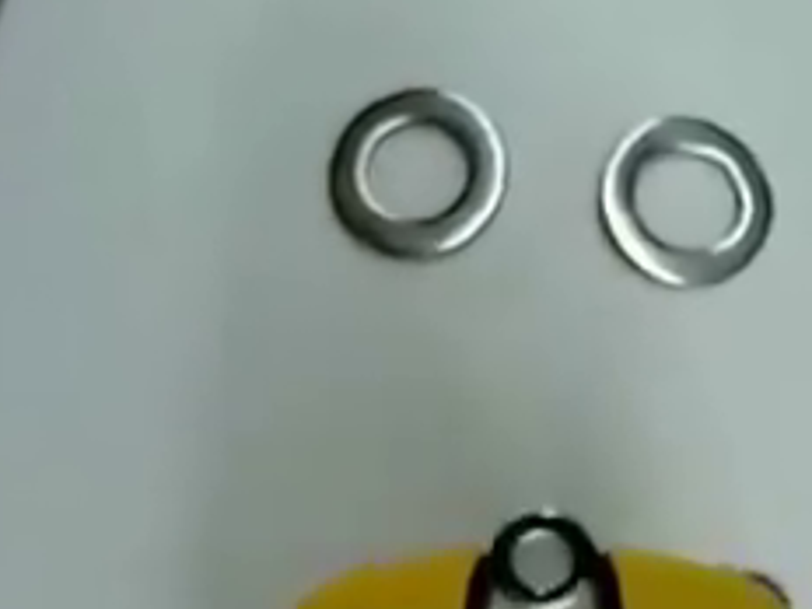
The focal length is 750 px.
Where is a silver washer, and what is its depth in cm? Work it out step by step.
Pixel: (411, 239)
Edges: (330, 173), (505, 173)
Size in the image = 505 - 330 = 175 px
Physical size ~ 3.6 cm
Depth = focal length * physical size / size in the image = 750 * 3.6 / 175 = 15.4 cm
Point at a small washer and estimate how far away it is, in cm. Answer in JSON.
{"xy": [537, 526], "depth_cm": 12.7}
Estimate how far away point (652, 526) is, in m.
0.126
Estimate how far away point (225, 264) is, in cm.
14.2
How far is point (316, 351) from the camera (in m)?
0.137
